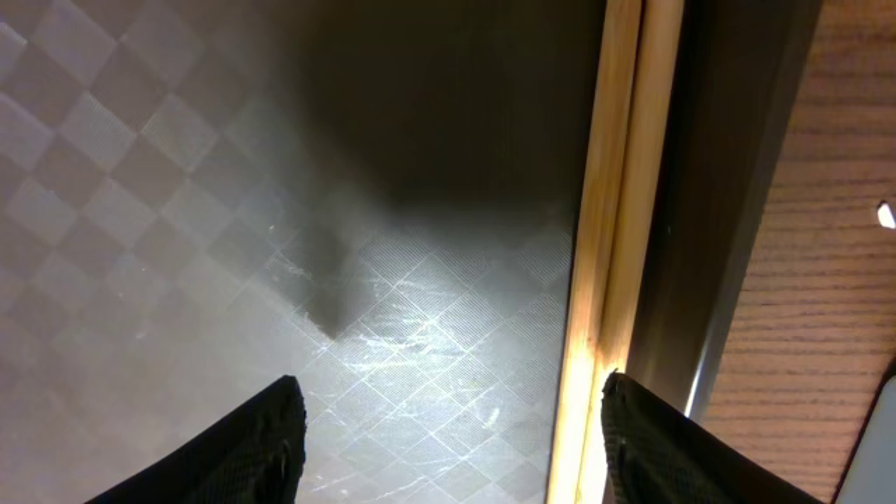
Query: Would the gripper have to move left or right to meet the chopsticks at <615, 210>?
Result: right
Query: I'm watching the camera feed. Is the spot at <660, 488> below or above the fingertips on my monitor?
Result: below
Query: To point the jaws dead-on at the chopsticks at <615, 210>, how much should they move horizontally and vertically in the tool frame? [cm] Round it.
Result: right: 4 centimetres / up: 4 centimetres
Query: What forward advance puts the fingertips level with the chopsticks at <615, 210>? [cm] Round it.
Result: roughly 2 centimetres
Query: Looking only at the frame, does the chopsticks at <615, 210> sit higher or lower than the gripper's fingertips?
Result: higher
